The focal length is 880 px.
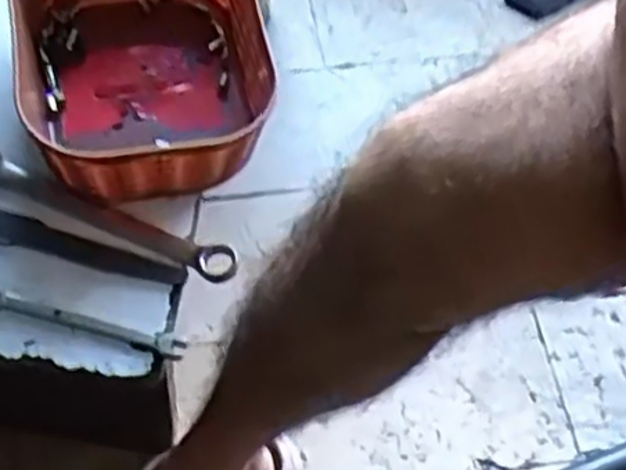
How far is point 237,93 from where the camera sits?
63.9 centimetres

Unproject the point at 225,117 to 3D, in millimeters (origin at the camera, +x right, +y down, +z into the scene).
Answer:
(-63, -83, 631)

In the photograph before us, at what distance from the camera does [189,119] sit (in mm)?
632

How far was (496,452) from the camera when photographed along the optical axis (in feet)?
2.57

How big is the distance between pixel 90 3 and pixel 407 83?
422 mm

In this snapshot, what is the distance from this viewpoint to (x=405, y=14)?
1011mm

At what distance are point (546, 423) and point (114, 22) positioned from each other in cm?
50.6

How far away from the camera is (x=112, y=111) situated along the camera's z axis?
0.62 metres

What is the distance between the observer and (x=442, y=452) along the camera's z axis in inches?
30.54

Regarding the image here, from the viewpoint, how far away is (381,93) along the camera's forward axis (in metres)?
0.98

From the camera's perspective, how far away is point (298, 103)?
0.95m

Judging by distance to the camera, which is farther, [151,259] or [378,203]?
[151,259]

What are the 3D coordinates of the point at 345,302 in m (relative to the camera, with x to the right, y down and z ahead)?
(0.014, 0.029, 0.374)

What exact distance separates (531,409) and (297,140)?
35.7 cm

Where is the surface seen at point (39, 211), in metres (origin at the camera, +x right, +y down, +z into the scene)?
(-0.181, -0.016, 0.575)

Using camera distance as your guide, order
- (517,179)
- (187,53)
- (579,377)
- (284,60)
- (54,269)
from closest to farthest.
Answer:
1. (517,179)
2. (54,269)
3. (187,53)
4. (579,377)
5. (284,60)

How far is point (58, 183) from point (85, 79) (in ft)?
0.30

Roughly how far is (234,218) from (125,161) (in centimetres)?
31.8

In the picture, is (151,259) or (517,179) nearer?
(517,179)

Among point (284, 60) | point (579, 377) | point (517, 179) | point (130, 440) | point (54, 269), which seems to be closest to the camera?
point (517, 179)

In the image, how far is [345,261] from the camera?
0.36m

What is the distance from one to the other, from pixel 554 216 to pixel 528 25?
78.8cm

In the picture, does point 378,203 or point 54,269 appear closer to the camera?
point 378,203
